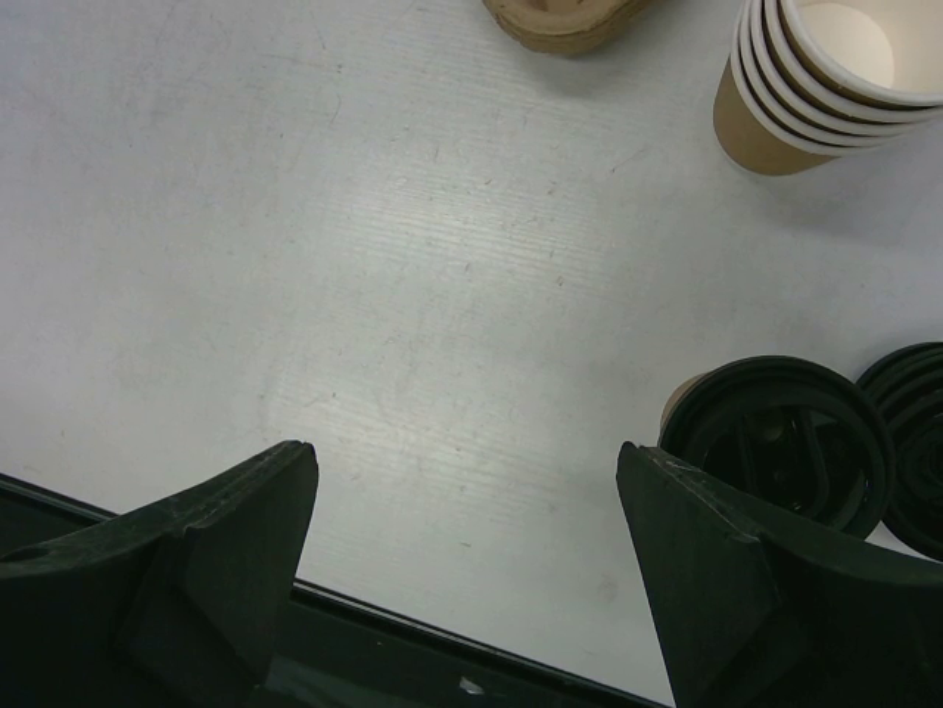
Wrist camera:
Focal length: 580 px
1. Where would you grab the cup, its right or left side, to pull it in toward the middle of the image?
left
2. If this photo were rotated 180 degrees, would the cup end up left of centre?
yes
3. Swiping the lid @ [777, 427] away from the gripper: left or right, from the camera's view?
right
